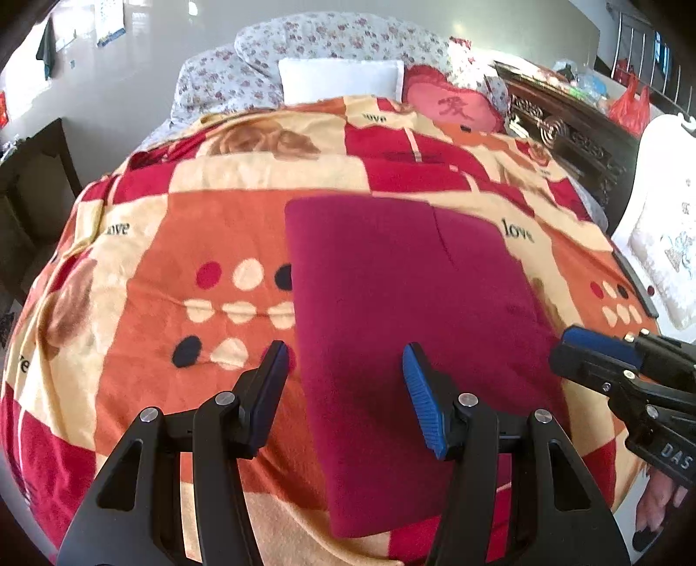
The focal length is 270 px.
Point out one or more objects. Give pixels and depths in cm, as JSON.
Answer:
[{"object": "folded dark-red fleece garment", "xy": [404, 295], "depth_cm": 16.8}, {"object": "patchwork orange-and-red fleece blanket", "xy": [143, 305], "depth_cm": 20.8}]

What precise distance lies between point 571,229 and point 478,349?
15.53 inches

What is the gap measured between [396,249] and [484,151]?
18.12 inches

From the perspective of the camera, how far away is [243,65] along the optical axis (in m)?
0.636

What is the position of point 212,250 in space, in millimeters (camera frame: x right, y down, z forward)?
(-139, -36, 259)

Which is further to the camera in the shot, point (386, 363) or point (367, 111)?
point (367, 111)

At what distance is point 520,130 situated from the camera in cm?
108.2

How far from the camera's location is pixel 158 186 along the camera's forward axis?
28.3 cm

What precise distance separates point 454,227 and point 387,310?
10.8cm

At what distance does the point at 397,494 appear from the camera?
98mm

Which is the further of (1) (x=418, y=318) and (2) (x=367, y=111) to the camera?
(2) (x=367, y=111)

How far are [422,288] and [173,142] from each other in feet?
1.927

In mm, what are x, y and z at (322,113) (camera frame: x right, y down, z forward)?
(-42, -329, 440)

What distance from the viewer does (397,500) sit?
96mm

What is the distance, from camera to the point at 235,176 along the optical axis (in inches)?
11.55

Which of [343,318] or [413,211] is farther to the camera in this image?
[413,211]

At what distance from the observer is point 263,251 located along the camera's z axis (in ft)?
0.865

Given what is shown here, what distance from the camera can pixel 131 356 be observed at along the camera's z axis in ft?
0.581
